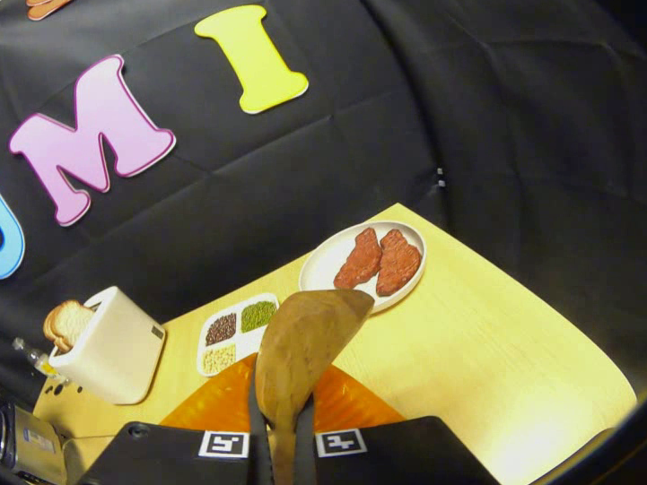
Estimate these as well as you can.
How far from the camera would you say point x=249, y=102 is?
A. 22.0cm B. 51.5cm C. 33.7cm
B
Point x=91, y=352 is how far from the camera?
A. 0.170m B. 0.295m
B
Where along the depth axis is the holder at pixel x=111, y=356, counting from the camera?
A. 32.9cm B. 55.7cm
A
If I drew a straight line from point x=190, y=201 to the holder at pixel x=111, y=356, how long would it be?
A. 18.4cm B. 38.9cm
B
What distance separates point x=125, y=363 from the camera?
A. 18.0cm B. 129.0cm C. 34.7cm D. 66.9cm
C
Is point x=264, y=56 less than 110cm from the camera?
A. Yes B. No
A
